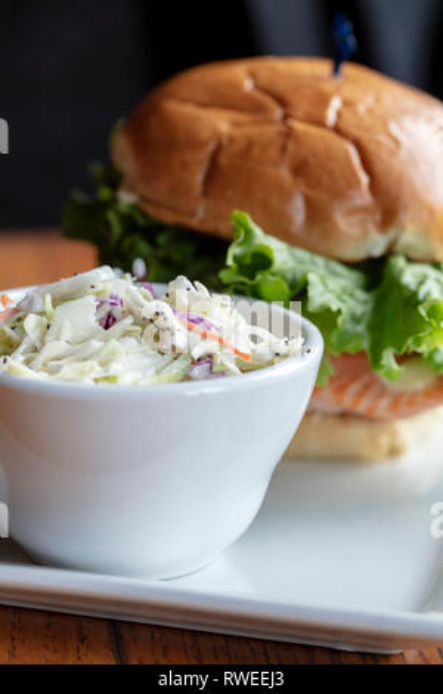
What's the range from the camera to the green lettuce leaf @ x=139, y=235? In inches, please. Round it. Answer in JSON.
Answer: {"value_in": 20}
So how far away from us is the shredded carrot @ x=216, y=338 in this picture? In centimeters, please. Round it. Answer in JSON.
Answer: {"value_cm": 37}
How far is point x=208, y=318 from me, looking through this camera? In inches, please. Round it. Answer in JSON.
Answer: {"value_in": 15}
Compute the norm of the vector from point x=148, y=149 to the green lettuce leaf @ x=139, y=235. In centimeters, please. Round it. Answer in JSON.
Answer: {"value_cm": 3}
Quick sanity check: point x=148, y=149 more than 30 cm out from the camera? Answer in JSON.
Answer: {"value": true}
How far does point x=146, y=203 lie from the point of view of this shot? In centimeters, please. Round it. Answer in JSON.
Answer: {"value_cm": 51}
